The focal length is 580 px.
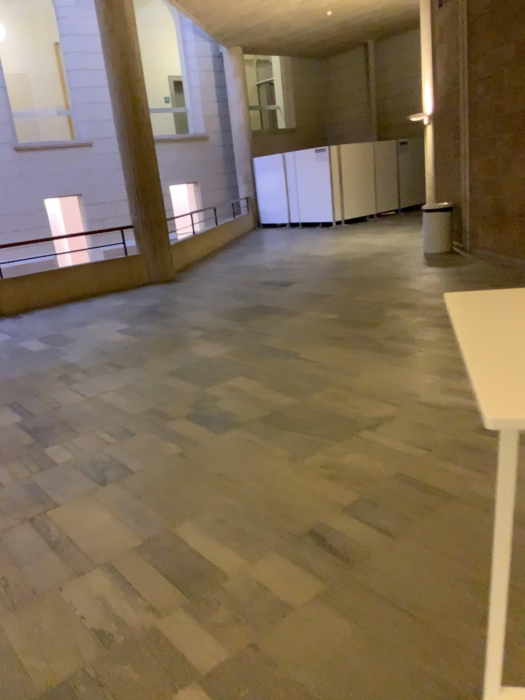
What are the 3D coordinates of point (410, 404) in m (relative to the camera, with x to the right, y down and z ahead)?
(0.92, 0.39, 3.58)

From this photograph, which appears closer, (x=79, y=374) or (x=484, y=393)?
(x=484, y=393)

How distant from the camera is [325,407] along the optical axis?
3676mm

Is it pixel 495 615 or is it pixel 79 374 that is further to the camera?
pixel 79 374

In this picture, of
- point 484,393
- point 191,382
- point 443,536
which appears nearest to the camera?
point 484,393

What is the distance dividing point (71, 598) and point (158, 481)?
0.86 metres

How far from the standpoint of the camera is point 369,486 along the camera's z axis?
8.93ft

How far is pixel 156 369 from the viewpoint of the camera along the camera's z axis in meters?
4.76

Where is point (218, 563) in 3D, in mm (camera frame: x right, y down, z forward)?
(-168, 872, 2285)

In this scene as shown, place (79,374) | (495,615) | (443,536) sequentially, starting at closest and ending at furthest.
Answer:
1. (495,615)
2. (443,536)
3. (79,374)

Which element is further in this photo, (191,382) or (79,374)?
(79,374)

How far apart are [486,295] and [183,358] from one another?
406 cm

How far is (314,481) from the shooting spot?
2.82 meters

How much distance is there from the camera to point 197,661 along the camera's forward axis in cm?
183

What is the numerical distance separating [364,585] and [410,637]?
0.91 ft

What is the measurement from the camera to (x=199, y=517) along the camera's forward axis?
2.62 metres

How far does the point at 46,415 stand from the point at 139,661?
8.22ft

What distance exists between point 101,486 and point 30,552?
543 mm

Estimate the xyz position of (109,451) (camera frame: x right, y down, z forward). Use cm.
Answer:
(-89, 63, 338)

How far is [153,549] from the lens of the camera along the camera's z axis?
241cm

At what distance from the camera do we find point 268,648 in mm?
1854

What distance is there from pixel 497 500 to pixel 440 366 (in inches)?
124

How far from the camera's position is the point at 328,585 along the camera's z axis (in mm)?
2100
